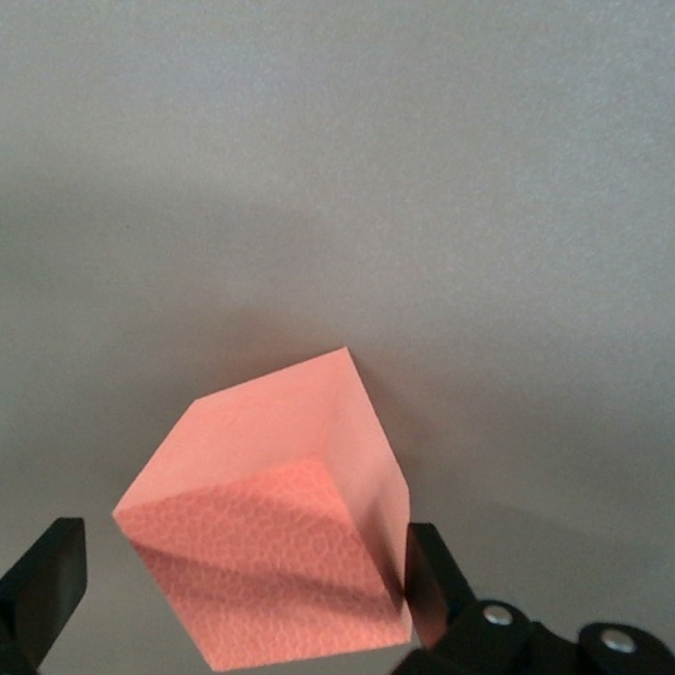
left/right + up/down from the gripper's centerline to the orange block located at x=270, y=512
Give it in mm.
right 8, up 26
How far is the orange block located at x=270, y=512 from me, looking through this camera (mm)?
126
